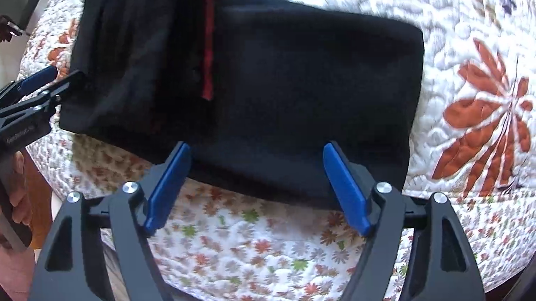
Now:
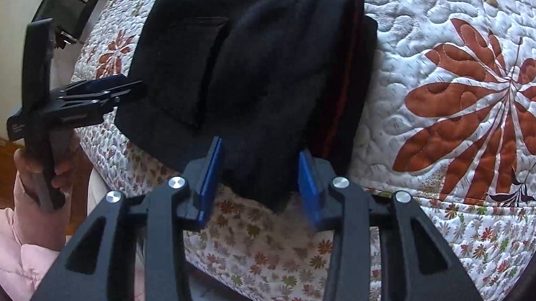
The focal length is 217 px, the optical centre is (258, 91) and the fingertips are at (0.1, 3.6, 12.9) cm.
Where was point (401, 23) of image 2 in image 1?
[437, 37]
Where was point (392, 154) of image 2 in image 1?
[432, 164]
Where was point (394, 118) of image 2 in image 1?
[435, 131]
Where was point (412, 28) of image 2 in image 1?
[445, 43]
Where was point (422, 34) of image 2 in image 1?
[453, 50]
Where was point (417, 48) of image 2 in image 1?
[451, 63]
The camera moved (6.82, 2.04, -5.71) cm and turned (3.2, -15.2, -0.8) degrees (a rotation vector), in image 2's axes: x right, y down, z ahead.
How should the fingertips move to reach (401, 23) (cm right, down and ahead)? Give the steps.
In image 1: (437, 37)
Lens distortion: too large to triangulate
Estimated depth ≈ 15.4 cm
Right of the camera ≈ 12.7 cm
Down from the camera ≈ -6.1 cm
From the fingertips = (right, down, depth) - fingertips = (12.7, -6.1, 15.4) - (0.1, 3.6, 12.9) = (12.6, -9.7, 2.5) cm
If I closed now, would that point be between the fingertips? no
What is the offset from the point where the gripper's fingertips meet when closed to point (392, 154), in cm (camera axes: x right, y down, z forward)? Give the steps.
In image 1: (432, 164)
Lens distortion: too large to triangulate
Estimated depth ≈ 13.8 cm
Right of the camera ≈ 10.3 cm
Down from the camera ≈ 4.8 cm
From the fingertips = (right, down, depth) - fingertips = (10.3, 4.8, 13.8) - (0.1, 3.6, 12.9) = (10.2, 1.2, 0.9) cm
If I closed now, would that point be between the fingertips? no
